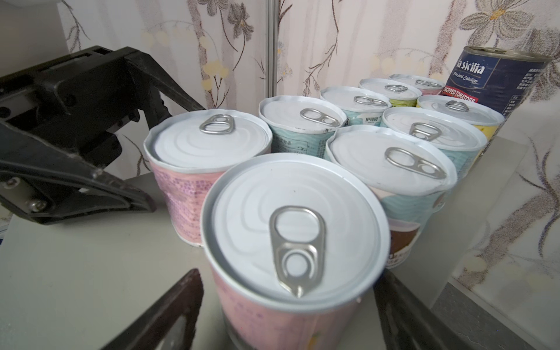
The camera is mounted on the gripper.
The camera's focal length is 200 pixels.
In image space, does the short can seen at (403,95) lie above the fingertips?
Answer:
Yes.
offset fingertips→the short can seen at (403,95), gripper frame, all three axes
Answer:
Roughly 0.139 m to the right, 0.054 m up and 0.180 m forward.
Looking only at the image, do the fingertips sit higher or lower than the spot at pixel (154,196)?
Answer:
The fingertips are lower in the image.
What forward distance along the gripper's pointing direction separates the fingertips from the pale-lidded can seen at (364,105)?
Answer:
About 0.141 m along the axis.
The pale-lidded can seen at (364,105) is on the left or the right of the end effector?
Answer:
Confirmed: right.
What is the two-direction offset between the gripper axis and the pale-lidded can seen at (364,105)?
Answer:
The alignment correction needed for the pale-lidded can seen at (364,105) in the gripper frame is 0.079 m to the right and 0.051 m up.
